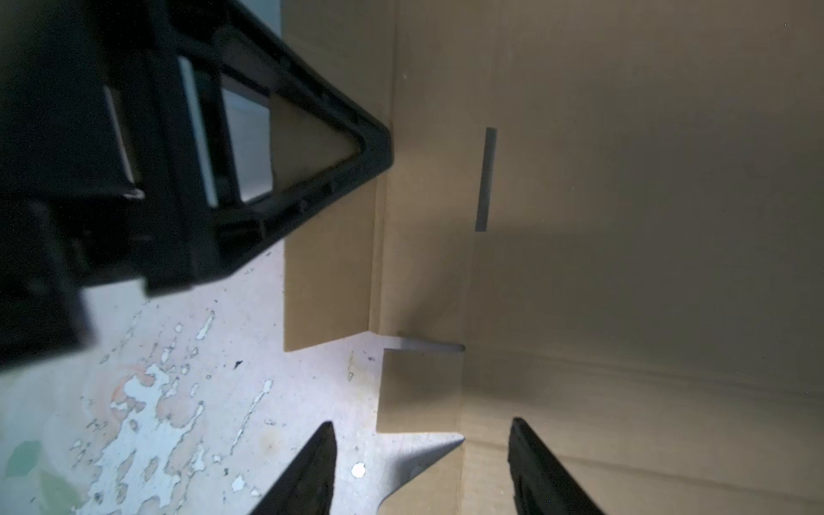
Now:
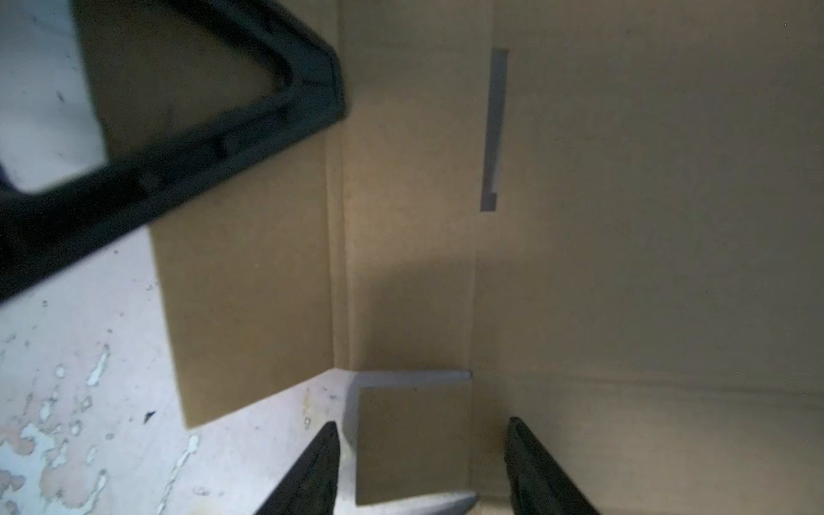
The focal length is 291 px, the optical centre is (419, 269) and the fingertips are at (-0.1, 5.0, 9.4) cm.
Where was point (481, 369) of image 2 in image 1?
[471, 344]
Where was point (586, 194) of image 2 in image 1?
[550, 227]
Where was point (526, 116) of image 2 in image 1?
[507, 169]
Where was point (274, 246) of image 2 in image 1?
[344, 247]
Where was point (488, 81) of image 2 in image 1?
[484, 151]
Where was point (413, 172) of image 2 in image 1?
[430, 203]
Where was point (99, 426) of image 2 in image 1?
[202, 369]
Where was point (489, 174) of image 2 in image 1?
[482, 207]
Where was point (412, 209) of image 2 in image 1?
[428, 226]
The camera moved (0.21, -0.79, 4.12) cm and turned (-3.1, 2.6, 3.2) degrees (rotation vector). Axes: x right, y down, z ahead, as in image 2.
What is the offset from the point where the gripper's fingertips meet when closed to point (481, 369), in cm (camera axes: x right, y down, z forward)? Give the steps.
Same point in image 1: (471, 344)
Lens distortion: small
Without the rotation = (471, 344) rotated by (3.1, -2.6, -3.2) degrees = (461, 324)
Disparity in y = 324 - 369 = -45 px
Pixels from centre = 324 - 269 = 55 px
Depth = (focal length * move down - pixels from centre * move ahead) / disparity = (291 * (-0.79) - 55 * 4.12) / (-45) = (-229.89 - 226.6) / (-45) = -456.49 / (-45) = 10.1 cm
Right of the camera ~ 2.2 cm
Down from the camera ~ 3.3 cm
From the fingertips = (right, down, depth) - fingertips = (2.2, 3.3, 10.1) - (-0.1, 5.0, 9.4) = (2.3, -1.7, 0.7) cm
Would closing now pinch that exact spot? maybe
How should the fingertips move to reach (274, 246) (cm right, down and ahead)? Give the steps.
Same point in image 1: (344, 247)
Lens distortion: small
Without the rotation = (344, 247) rotated by (3.1, -2.6, -3.2) degrees = (328, 235)
Disparity in x = 328 - 274 = 54 px
Pixels from centre = 328 - 419 = -91 px
Depth = (focal length * move right - pixels from centre * move ahead) / disparity = (291 * 0.21 - (-91) * 4.12) / 54 = (61.11 - (-374.92)) / 54 = 436.03 / 54 = 8.1 cm
Right of the camera = (x - centre x) * depth / focal length = (274 - 419) * 8.1 / 291 = -4.0 cm
Down from the camera = (y - centre y) * depth / focal length = (246 - 269) * 8.1 / 291 = -0.6 cm
From the fingertips = (right, down, depth) - fingertips = (-4.0, -0.6, 8.1) - (-0.1, 5.0, 9.4) = (-3.9, -5.6, -1.3) cm
Would closing now pinch that exact spot? no
